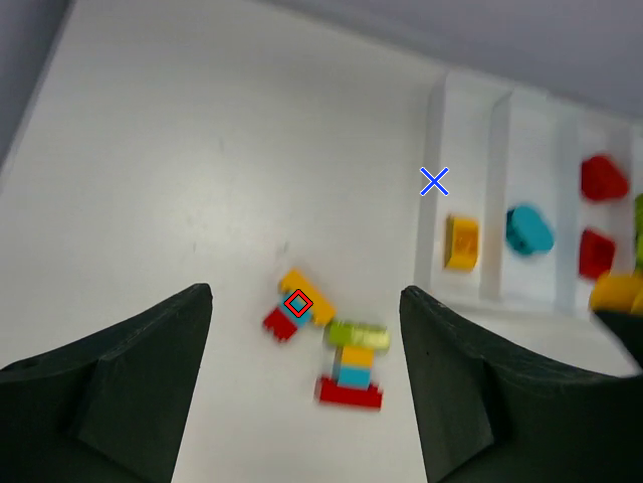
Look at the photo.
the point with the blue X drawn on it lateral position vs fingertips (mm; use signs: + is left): -141
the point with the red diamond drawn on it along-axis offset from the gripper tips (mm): 123
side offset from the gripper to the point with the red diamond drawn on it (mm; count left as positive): 14
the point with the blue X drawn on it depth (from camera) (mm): 460
